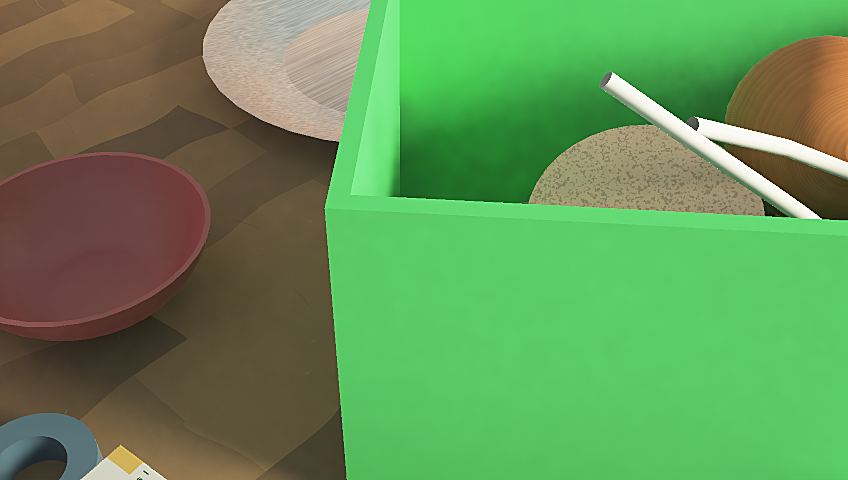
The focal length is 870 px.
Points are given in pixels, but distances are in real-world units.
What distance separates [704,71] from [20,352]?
379mm

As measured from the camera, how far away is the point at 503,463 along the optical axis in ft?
1.18

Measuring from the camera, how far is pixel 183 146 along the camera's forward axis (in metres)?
0.57

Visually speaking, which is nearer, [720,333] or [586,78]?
[720,333]

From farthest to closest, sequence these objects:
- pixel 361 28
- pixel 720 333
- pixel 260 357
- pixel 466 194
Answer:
pixel 361 28 → pixel 466 194 → pixel 260 357 → pixel 720 333

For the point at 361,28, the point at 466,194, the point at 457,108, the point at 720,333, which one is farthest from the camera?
the point at 361,28

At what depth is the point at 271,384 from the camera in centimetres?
43.3

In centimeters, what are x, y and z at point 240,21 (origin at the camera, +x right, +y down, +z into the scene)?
(-13.9, -16.6, 66.2)

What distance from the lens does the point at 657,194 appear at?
0.37 meters

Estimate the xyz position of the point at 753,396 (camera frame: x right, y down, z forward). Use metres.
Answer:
(0.121, 0.058, 0.321)

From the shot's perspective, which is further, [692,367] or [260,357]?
[260,357]

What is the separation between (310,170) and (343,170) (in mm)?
277

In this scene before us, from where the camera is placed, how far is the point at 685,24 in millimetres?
431

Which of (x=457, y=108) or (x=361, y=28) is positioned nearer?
(x=457, y=108)

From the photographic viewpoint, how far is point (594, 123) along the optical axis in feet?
1.56

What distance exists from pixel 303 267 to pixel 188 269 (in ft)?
0.25

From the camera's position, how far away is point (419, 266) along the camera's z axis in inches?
11.27

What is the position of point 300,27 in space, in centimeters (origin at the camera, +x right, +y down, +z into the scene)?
(-9.7, -16.6, 68.1)

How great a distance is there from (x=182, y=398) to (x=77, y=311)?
0.08 m

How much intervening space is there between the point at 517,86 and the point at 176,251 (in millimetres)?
208

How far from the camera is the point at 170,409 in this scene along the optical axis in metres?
0.42

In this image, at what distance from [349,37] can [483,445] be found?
16.09 inches

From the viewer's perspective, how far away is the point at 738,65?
0.45 m
